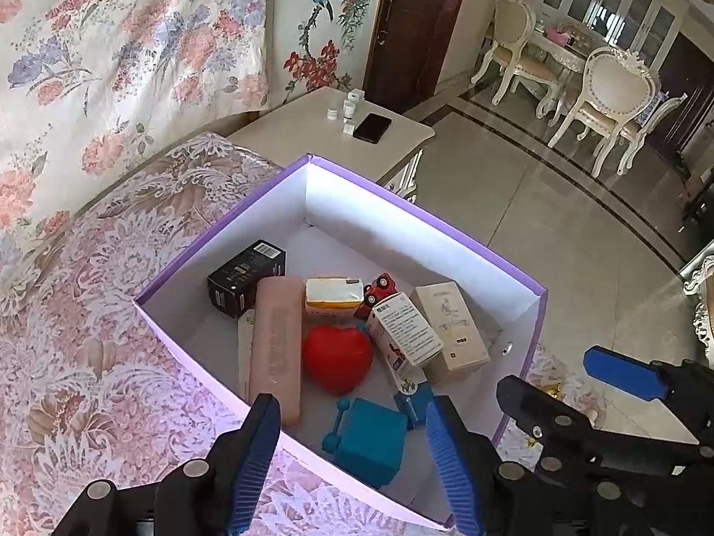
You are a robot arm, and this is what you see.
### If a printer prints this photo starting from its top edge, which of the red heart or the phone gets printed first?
the phone

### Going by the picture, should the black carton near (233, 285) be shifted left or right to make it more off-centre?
left

